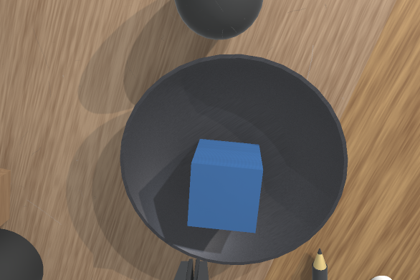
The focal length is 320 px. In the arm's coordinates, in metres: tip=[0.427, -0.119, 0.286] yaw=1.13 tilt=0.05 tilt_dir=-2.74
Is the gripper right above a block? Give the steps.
Block: pixel (225, 186)
Going straight down, the gripper lands at: (224, 112)
Offset right in the picture ≈ 0.003 m
Offset up in the picture ≈ -0.044 m
Picture right, in the arm's axes = (cos(yaw), sin(yaw)) = (cos(1.13), sin(1.13)) = (0.427, 0.904)
Picture up, in the arm's axes = (-sin(yaw), cos(yaw)) = (-0.904, 0.427)
Move = offset right × picture right + offset up × picture up = 0.003 × (0.427, 0.904) + (-0.044) × (-0.904, 0.427) = (0.041, -0.016) m
New position = tip + move = (0.427, -0.119) + (0.041, -0.016) = (0.468, -0.135) m
Length of the move = √(0.041² + (-0.016)²) = 0.044 m
Lined up (within 0.02 m)? 0.044 ≥ 0.02, so no
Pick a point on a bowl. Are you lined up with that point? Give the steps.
Bowl: pixel (242, 116)
Going straight down, the gripper lands at: (224, 112)
Offset right in the picture ≈ 0.016 m
Offset up in the picture ≈ -0.003 m
Picture right, in the arm's axes = (cos(yaw), sin(yaw)) = (cos(1.13), sin(1.13)) = (0.427, 0.904)
Picture up, in the arm's axes = (-sin(yaw), cos(yaw)) = (-0.904, 0.427)
Move = offset right × picture right + offset up × picture up = 0.016 × (0.427, 0.904) + (-0.003) × (-0.904, 0.427) = (0.010, 0.013) m
New position = tip + move = (0.427, -0.119) + (0.010, 0.013) = (0.437, -0.106) m
Length of the move = √(0.010² + 0.013²) = 0.016 m
Lined up (within 0.02 m)? 0.016 < 0.02, so yes
